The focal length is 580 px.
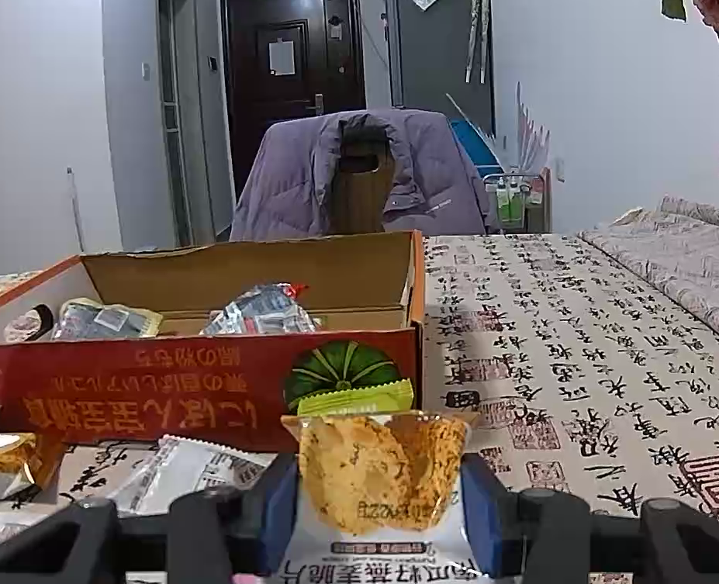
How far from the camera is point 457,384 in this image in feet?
1.21

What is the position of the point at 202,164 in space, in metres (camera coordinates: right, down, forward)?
(-1.203, -0.991, 4.265)

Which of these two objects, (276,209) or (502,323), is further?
(276,209)

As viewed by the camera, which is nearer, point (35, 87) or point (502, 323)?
point (502, 323)

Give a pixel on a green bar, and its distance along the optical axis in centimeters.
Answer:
(355, 395), 27.1 centimeters

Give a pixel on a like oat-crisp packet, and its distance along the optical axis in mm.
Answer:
[382, 477], 130 mm

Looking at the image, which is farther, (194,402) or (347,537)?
(194,402)

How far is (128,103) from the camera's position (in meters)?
2.93

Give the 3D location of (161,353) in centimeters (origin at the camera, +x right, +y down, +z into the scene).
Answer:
(-10.2, 3.1, 28.6)

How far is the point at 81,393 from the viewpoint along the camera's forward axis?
30.1 centimetres

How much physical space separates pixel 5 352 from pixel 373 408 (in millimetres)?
222

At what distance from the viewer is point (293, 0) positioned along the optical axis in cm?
449.8

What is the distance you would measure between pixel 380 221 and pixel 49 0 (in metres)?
2.48

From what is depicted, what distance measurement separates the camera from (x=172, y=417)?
11.87 inches

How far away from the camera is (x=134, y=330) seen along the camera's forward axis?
1.461ft

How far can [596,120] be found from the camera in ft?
5.05

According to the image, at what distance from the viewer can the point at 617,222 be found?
2.841 ft

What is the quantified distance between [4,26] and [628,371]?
3.39 meters

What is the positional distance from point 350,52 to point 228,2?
3.863 ft
